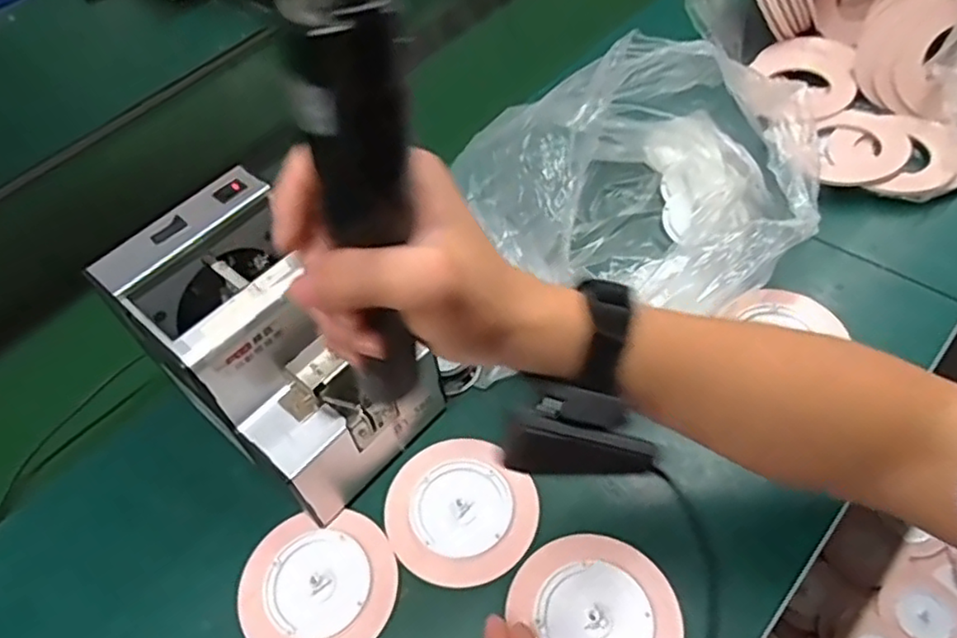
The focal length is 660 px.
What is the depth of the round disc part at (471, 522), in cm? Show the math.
Edges: (384, 513), (540, 513)
Actual span ≈ 10.5 cm
Span in the image = 540 − 384 = 156 px
Depth = focal length × actual span / span in the image = 660 × 10.5 / 156 = 44.4 cm
